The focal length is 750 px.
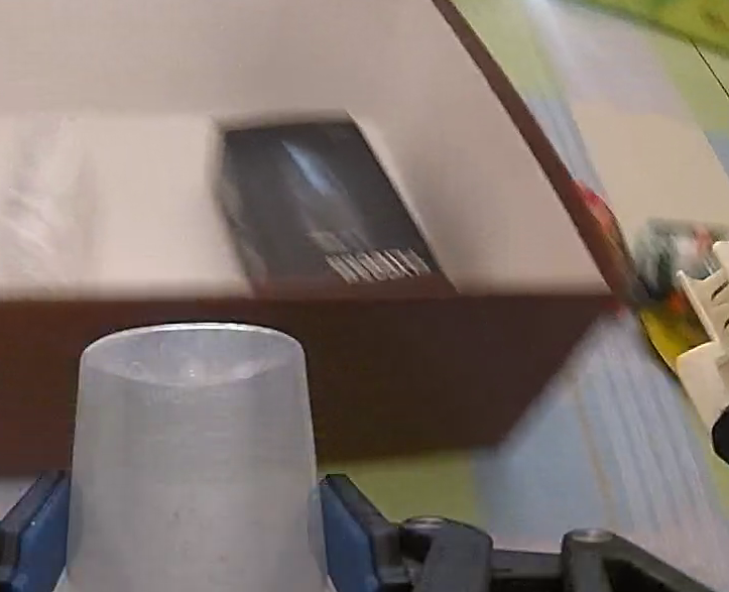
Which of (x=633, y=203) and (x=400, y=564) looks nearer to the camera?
(x=400, y=564)

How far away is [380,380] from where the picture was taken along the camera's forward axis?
262mm

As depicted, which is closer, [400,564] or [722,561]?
[400,564]

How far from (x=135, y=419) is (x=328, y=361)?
12.5 cm

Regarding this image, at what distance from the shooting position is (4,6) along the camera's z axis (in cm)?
34.5

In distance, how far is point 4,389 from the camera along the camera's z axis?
0.709 feet

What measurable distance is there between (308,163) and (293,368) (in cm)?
24.5

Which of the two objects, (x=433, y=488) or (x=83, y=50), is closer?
(x=433, y=488)

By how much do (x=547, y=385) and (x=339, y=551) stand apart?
199 mm

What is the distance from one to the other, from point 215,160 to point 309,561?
29.2cm

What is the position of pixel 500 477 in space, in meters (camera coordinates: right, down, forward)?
(0.064, 0.081, 0.332)

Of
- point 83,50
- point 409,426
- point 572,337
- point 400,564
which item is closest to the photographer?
point 400,564

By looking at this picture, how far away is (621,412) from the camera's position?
377mm

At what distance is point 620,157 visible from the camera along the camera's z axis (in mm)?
536

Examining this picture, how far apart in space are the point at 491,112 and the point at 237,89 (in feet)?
0.540

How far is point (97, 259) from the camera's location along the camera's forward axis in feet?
1.149

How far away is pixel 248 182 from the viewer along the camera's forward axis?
35.0cm

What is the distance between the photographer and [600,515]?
1.088 feet

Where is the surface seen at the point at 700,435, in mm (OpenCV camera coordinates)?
(189, 74, 381)

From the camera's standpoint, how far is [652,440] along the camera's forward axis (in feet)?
1.215

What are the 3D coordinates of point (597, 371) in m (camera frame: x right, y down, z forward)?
(0.127, 0.040, 0.391)

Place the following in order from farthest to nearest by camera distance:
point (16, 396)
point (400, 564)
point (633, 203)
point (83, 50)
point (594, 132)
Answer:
point (594, 132), point (633, 203), point (83, 50), point (16, 396), point (400, 564)
